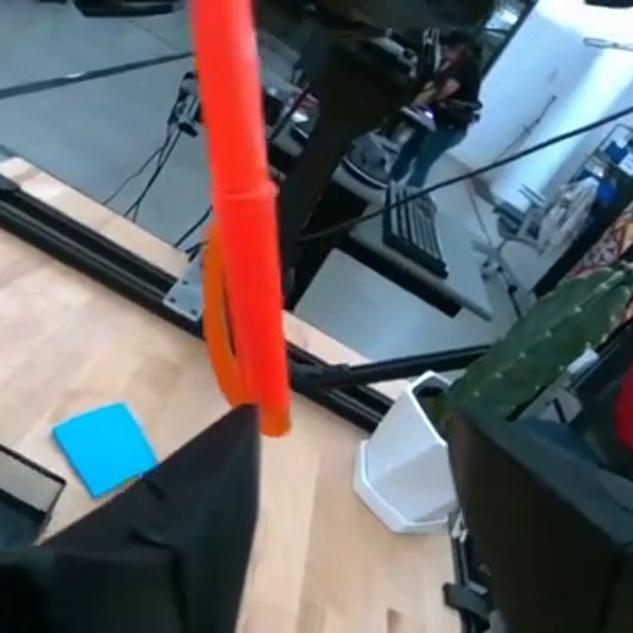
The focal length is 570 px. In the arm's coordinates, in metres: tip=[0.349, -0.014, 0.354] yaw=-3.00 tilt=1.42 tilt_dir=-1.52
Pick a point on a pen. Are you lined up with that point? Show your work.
Pen: at (243, 227)
Where the gripper would land if it went straight down: below the image
Error right in the image ≈ -0.034 m
Error up in the image ≈ 0.014 m
Image right, in the arm's axes = (cos(yaw), sin(yaw)) = (cos(-3.00), sin(-3.00)) = (-0.990, -0.141)
Image up, in the arm's axes = (-sin(yaw), cos(yaw)) = (0.141, -0.990)
Move = error right × image right + error up × image up = -0.034 × (-0.990, -0.141) + 0.014 × (0.141, -0.990) = (0.036, -0.009) m
Goal = tip + move = (0.349, -0.014) + (0.036, -0.009) = (0.385, -0.023) m
Distance to move = √(0.036² + (-0.009)²) = 0.037 m
Lined up (within 0.02 m)? 0.037 ≥ 0.02, so no
